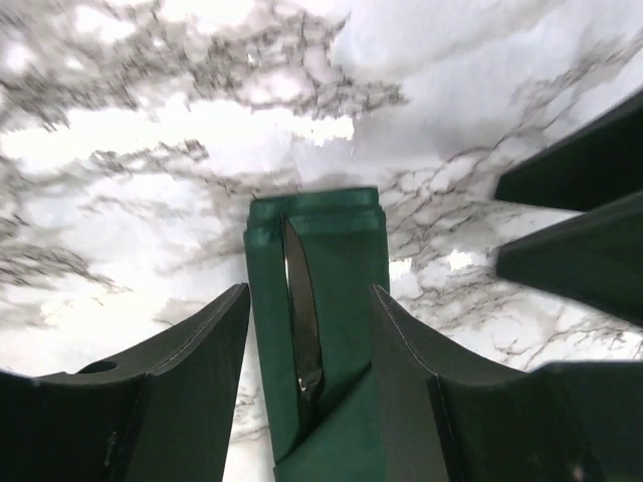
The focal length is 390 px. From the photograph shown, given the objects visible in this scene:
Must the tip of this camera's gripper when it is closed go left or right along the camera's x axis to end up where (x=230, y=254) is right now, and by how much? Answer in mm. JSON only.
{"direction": "left", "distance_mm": 49}

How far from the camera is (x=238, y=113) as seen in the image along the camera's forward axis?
0.215m

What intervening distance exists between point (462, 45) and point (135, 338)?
263 millimetres

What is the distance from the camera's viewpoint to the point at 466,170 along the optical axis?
0.257 meters

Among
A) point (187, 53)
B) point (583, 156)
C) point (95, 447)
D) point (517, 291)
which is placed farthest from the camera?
point (517, 291)

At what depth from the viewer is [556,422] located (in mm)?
35

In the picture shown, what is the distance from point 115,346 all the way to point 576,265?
0.234 metres

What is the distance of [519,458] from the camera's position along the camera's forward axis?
0.041 m

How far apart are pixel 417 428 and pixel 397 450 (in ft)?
0.088

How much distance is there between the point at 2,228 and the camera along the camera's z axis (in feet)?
0.656

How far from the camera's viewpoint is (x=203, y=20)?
7.91 inches

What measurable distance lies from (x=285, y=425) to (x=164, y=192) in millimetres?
162

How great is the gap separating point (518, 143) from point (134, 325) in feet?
0.883

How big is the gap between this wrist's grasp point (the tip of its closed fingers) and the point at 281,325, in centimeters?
9.0

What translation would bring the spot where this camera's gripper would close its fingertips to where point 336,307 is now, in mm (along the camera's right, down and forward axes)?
(14, 19, 90)

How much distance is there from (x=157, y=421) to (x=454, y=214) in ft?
0.761

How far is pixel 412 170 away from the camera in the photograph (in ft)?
0.812

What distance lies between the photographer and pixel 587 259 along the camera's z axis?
0.128m

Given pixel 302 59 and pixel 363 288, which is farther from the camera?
pixel 363 288

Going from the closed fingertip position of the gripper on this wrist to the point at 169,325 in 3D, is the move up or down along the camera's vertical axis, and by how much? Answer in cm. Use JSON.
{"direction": "down", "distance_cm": 2.9}

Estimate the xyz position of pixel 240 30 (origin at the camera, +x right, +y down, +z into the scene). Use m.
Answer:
(-0.044, -0.114, 0.206)

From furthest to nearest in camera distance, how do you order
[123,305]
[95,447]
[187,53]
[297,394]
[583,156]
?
1. [297,394]
2. [123,305]
3. [187,53]
4. [583,156]
5. [95,447]

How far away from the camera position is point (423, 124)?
242mm

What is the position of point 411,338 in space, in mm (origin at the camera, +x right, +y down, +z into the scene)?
(20, 22, 92)

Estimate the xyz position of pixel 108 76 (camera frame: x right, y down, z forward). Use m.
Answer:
(-0.109, -0.085, 0.196)

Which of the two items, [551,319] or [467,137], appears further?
[551,319]

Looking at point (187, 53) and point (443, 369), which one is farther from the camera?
point (187, 53)
